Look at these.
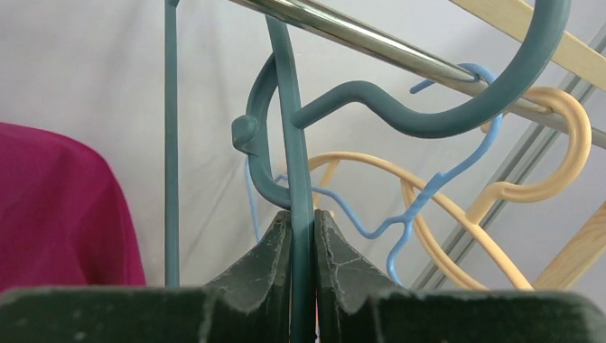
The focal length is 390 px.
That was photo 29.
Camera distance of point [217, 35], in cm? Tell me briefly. Approximately 33.8 centimetres.
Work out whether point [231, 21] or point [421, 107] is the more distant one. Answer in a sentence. Point [421, 107] is more distant.
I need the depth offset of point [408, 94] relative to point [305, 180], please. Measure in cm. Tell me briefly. By about 32.8 centimetres.
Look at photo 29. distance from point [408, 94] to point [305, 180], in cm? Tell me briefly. Close to 36.3 centimetres.
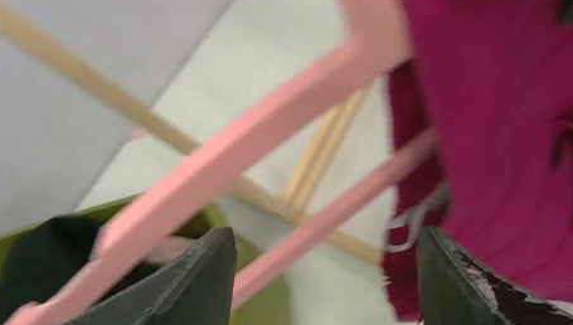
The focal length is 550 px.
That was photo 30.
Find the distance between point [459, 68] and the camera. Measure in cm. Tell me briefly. Maybe 17.1 centimetres.
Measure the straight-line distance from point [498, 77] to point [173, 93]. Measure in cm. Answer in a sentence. I'd say 62.3 centimetres.
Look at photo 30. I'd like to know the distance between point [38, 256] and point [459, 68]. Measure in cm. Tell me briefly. Around 42.4 centimetres.
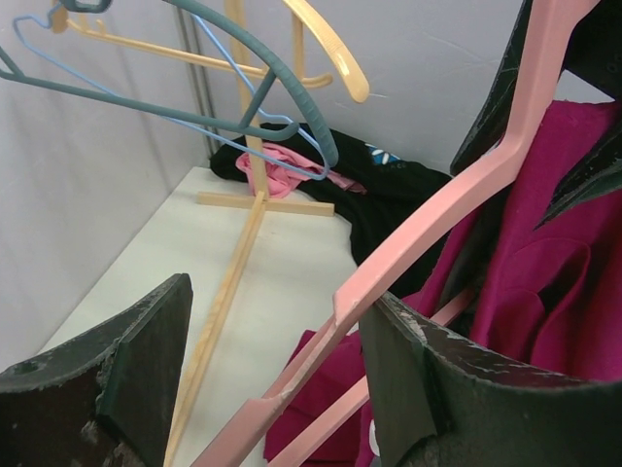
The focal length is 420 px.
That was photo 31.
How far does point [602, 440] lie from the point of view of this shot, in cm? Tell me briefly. 4.5 centimetres or so.
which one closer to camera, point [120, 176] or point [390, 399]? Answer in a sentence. Point [390, 399] is closer.
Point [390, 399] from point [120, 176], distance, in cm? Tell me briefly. ~70.7 centimetres
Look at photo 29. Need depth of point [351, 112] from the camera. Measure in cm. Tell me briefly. 43.7 centimetres from the camera.
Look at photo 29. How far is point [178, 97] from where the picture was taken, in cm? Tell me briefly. Around 35.2 centimetres.
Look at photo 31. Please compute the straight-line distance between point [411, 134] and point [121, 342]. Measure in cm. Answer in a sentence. That's roughly 79.7 centimetres.
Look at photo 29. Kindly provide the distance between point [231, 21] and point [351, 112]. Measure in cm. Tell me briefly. Around 16.6 centimetres.
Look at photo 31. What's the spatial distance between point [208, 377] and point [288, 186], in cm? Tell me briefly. Just about 40.7 centimetres.
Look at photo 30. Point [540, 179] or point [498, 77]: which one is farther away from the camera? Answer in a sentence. Point [540, 179] is farther.
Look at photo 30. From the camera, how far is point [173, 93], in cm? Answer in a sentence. The camera is 76.4 centimetres from point [173, 93].
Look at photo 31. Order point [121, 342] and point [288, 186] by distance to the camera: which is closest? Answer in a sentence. Point [121, 342] is closest.
